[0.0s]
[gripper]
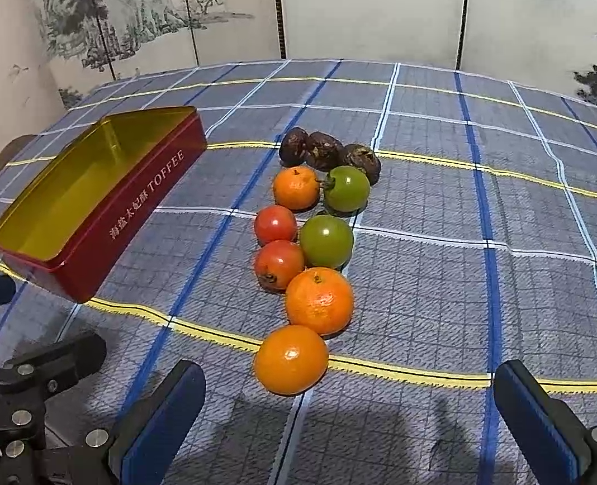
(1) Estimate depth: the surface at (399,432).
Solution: 6.0 in
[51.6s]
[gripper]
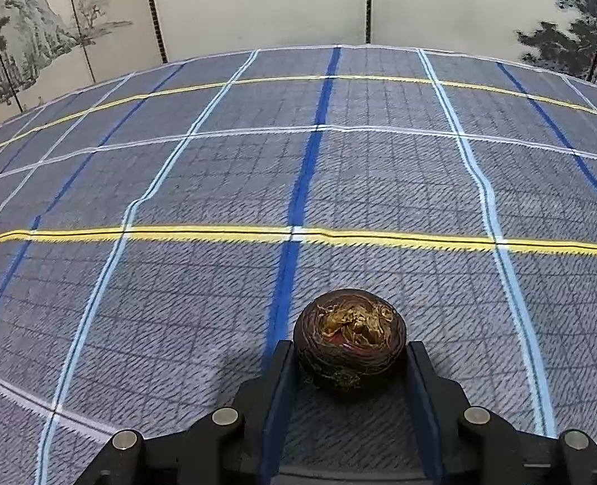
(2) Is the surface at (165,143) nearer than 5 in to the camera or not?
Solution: no
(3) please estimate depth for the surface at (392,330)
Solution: 4.2 in
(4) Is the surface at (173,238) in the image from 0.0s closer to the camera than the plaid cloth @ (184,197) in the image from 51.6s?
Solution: no
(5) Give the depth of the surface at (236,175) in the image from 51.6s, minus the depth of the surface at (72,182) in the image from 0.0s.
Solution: -6.4 in
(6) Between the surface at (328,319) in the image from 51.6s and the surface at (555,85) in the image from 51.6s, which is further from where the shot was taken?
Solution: the surface at (555,85) in the image from 51.6s
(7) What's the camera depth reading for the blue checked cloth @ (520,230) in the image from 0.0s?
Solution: 9.4 in
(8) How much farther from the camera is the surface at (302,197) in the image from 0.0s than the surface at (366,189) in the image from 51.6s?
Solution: 3.2 in
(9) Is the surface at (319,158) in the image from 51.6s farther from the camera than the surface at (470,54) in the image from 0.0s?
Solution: no
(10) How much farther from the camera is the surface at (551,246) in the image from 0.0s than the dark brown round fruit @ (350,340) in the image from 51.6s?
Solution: 4.7 in
